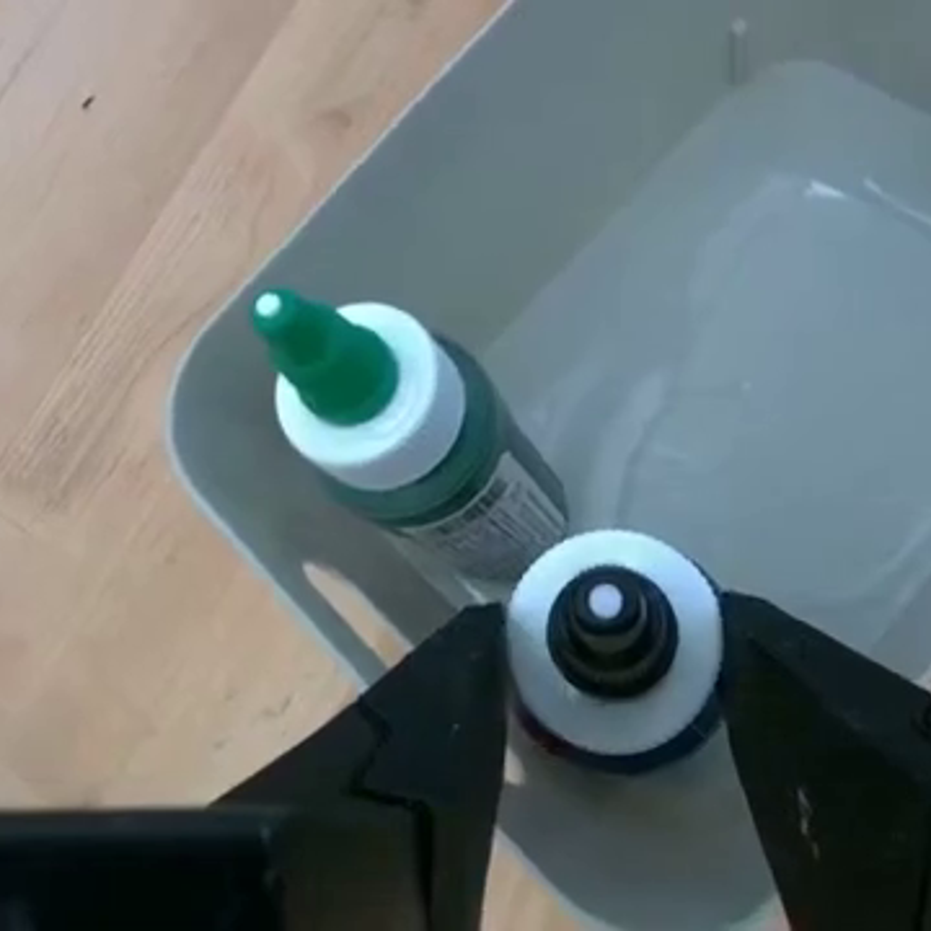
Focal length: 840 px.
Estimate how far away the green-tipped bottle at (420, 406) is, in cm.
13.2
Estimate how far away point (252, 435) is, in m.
0.156
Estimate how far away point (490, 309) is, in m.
0.219
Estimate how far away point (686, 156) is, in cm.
23.0
